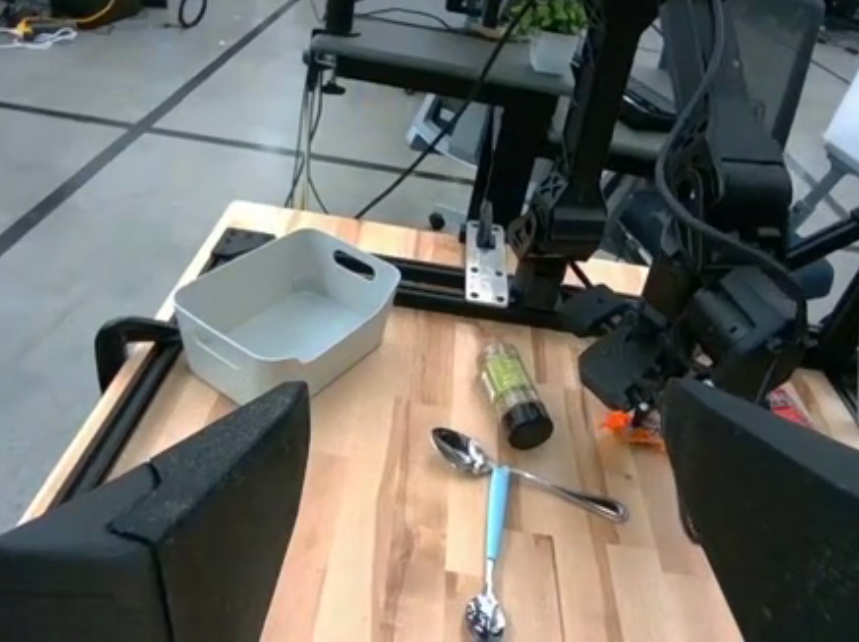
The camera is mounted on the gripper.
1. how to center the jaws on the blue spoon handle at (496, 503)? left or right, up or down, how much
(Unit: cm)
Right: 4.4 cm and down: 28.8 cm.
2. would 20 cm of forward travel leave the gripper short of the blue spoon handle at (496, 503)
Yes.
